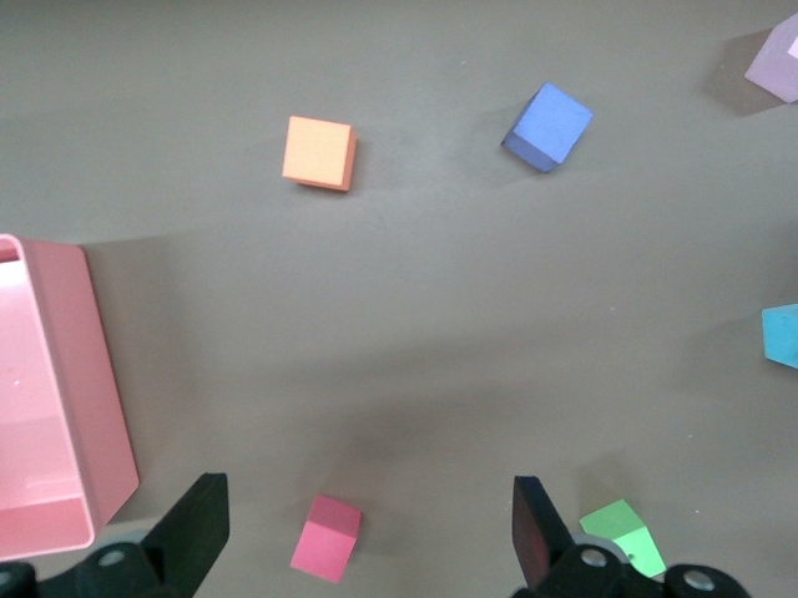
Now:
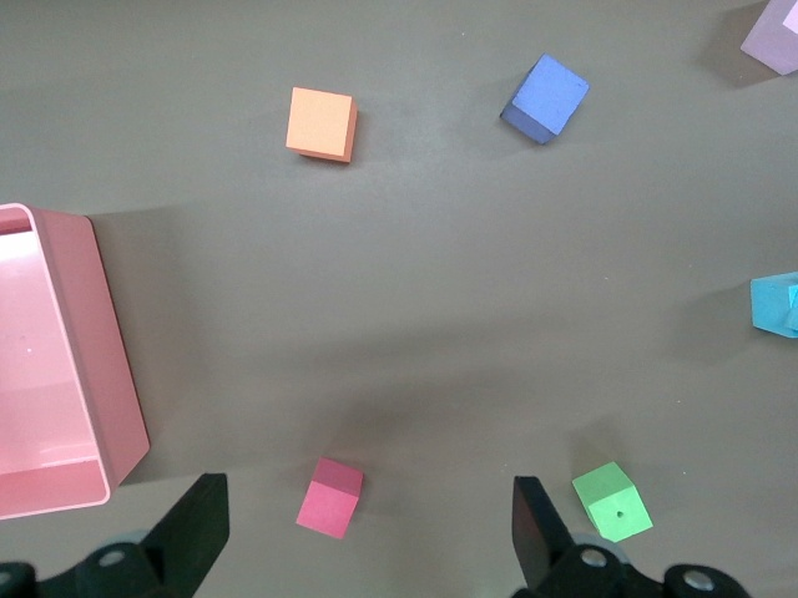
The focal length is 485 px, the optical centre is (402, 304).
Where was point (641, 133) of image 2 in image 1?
[646, 161]
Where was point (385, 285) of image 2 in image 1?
[385, 316]
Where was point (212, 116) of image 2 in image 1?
[209, 144]
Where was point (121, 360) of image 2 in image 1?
[111, 393]
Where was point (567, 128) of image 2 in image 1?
[571, 157]
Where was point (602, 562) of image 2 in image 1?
on the gripper
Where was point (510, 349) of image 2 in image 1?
[514, 382]
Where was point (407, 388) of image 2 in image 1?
[407, 422]
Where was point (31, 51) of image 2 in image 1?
[28, 81]
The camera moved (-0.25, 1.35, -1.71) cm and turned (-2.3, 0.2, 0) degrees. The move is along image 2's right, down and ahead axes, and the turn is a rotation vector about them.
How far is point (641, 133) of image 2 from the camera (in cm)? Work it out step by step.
In image 1: (646, 161)
Lens distortion: small
With the camera's turn undone = (646, 161) rotated by (2.3, -0.2, 0) degrees = (647, 140)
Parallax in y = 140 - 133 = 7 px, too small to triangulate
Estimated depth ≈ 54.9 cm
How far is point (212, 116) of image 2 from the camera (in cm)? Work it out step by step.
In image 1: (209, 144)
Lens distortion: small
With the camera's turn undone = (209, 144) rotated by (2.3, -0.2, 0) degrees = (204, 122)
Parallax in x = 204 - 212 = -8 px, too small to triangulate
Estimated depth ≈ 54.8 cm
